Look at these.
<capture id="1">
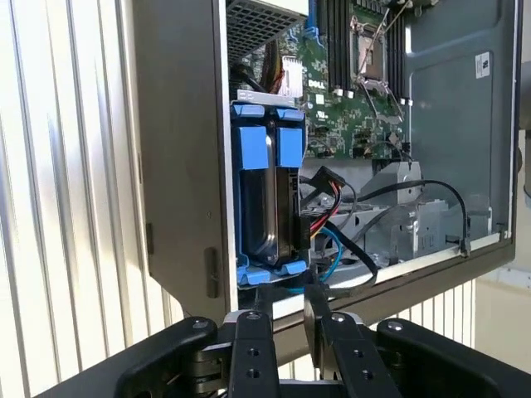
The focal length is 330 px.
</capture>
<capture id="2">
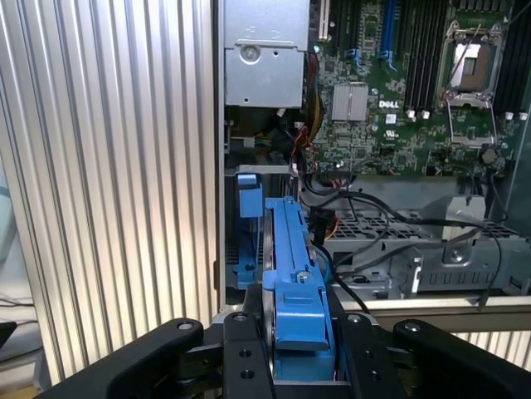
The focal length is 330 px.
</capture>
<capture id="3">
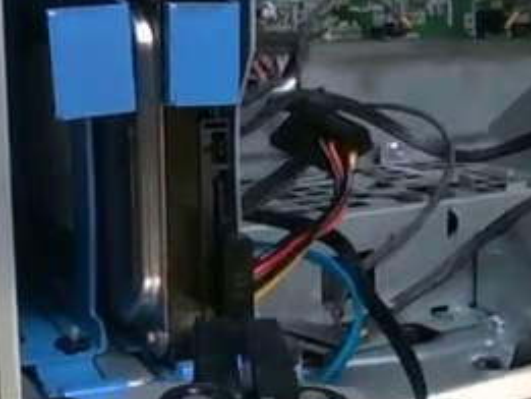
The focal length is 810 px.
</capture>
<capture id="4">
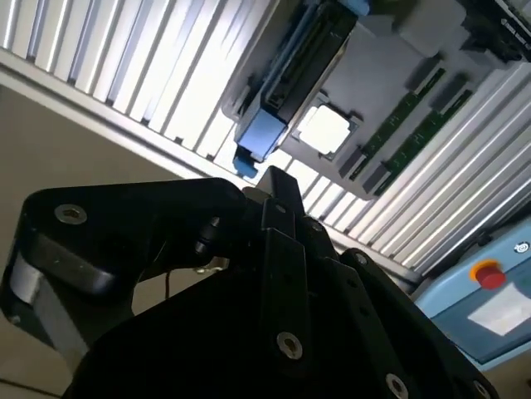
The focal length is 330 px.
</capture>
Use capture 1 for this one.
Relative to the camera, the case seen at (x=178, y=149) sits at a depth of 23 cm.
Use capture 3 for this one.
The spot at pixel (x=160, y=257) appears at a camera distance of 21 cm.
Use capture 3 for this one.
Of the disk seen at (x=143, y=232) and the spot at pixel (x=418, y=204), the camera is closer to the disk seen at (x=143, y=232).
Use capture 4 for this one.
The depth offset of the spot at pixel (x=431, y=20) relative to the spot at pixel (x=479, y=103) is -16 cm.
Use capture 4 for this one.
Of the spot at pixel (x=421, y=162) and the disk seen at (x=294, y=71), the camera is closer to the disk seen at (x=294, y=71).
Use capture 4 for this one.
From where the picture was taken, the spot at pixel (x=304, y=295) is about 8 cm away.
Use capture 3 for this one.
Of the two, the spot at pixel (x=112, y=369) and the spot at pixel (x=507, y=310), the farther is the spot at pixel (x=507, y=310).
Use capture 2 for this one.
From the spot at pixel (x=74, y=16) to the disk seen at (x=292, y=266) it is 42 cm.
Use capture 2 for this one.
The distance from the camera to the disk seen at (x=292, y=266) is 15 cm.
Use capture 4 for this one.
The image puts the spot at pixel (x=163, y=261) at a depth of 10 cm.
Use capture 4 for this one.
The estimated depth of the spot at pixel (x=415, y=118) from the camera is 35 cm.
